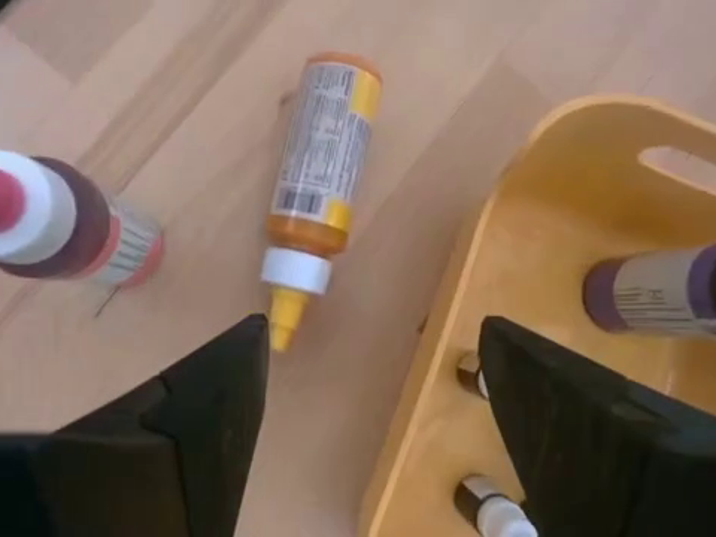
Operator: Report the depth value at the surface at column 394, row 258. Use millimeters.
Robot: Estimated at 224 millimeters.
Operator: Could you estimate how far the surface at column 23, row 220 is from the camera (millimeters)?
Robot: The surface at column 23, row 220 sits about 112 millimeters away.
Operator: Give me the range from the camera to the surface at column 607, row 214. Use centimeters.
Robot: Maybe 23.3 centimeters.
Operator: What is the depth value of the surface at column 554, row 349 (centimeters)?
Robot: It's roughly 9.0 centimeters from the lens.
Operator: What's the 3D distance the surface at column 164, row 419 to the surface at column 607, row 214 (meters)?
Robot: About 0.226 meters.
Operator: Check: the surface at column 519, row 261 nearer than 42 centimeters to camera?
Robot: yes
